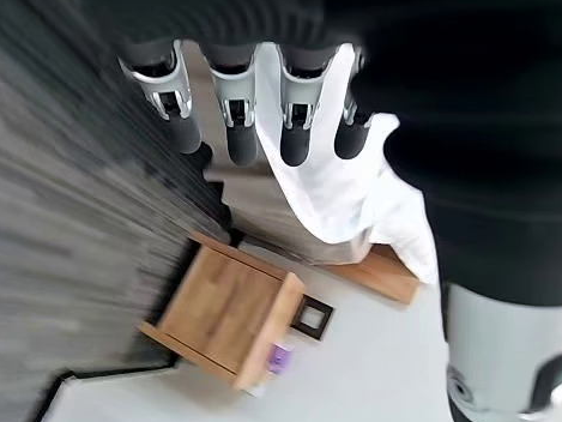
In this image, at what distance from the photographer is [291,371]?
4.350 ft

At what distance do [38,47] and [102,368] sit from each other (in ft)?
2.901

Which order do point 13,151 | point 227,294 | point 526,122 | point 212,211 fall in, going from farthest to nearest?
point 212,211 → point 227,294 → point 13,151 → point 526,122

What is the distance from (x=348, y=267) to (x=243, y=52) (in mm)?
1320

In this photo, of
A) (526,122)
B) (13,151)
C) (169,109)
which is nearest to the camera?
(526,122)

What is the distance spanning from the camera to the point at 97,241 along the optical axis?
3.126ft

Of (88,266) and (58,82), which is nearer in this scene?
(58,82)

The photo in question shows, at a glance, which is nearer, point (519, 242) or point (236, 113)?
point (519, 242)

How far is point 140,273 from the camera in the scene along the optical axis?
113.3 cm

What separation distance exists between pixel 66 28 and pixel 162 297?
0.834 meters

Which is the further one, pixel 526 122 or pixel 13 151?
pixel 13 151

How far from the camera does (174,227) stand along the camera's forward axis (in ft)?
3.923

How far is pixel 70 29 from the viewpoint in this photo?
72.2cm

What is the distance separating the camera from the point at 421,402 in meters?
1.197

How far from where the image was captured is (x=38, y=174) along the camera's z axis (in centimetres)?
76.6

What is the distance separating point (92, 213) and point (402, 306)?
40.74 inches

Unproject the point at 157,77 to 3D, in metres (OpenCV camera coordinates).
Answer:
(-0.038, -0.041, 0.120)

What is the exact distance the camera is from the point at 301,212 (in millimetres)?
675

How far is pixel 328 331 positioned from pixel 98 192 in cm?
89.5

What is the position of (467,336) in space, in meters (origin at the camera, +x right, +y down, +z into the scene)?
(0.052, 0.035, 0.101)

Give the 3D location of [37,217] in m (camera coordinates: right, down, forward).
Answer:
(-0.499, 0.016, 0.794)

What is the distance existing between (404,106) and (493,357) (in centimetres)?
7.5

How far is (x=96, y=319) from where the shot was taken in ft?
3.412
